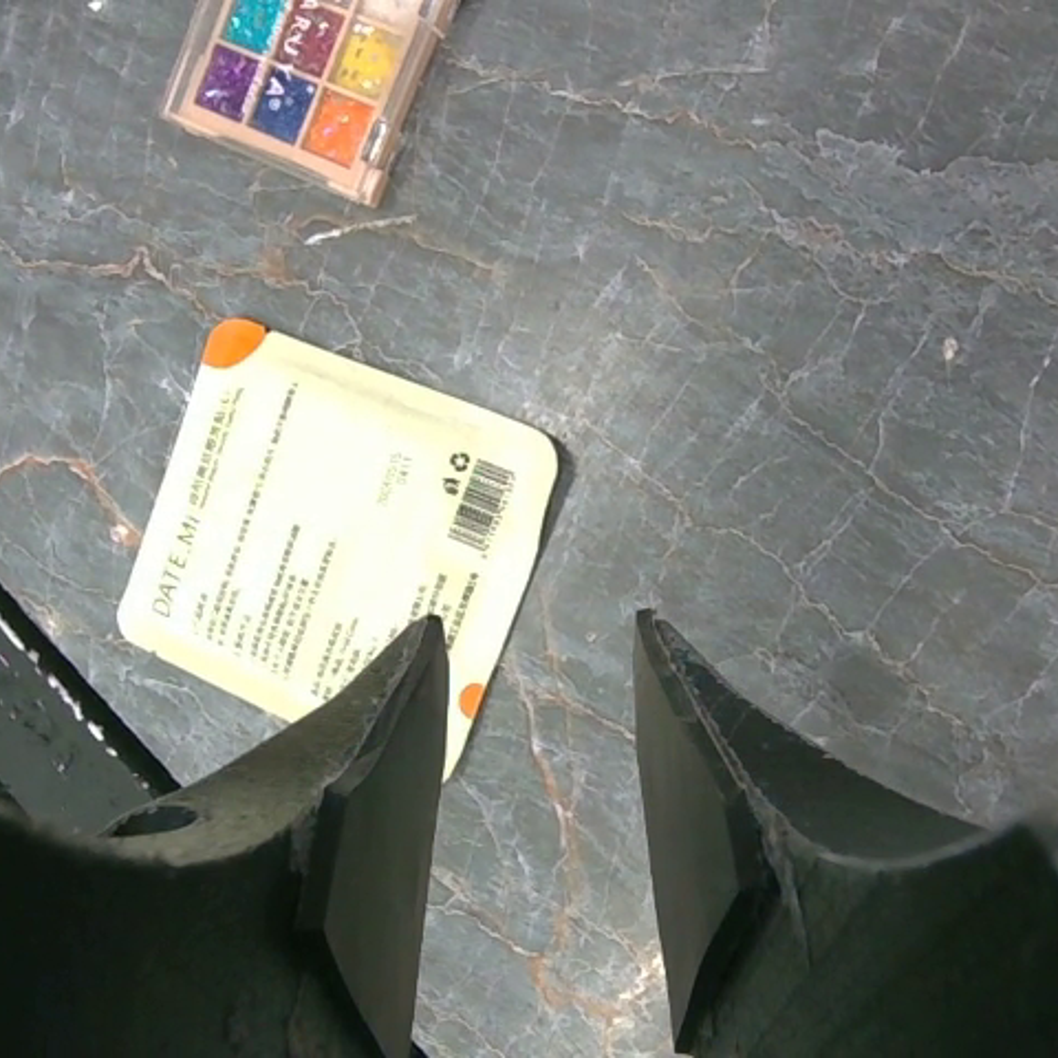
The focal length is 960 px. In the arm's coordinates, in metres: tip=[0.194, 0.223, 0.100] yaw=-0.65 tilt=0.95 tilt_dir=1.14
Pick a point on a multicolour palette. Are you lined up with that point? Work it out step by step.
Multicolour palette: at (296, 76)
Going straight down, the gripper lands at: (652, 609)
Gap right in the image ≈ -0.096 m
Gap up in the image ≈ 0.147 m
Image right, in the arm's axes = (cos(yaw), sin(yaw)) = (cos(-0.65), sin(-0.65)) = (0.796, -0.605)
Image up, in the arm's axes = (-sin(yaw), cos(yaw)) = (0.605, 0.796)
Move = gap right × image right + gap up × image up = -0.096 × (0.796, -0.605) + 0.147 × (0.605, 0.796) = (0.013, 0.175) m
Goal = tip + move = (0.194, 0.223) + (0.013, 0.175) = (0.207, 0.398) m
Length of the move = √(0.013² + 0.175²) = 0.175 m
Lined up (within 0.02 m)? 0.175 ≥ 0.02, so no
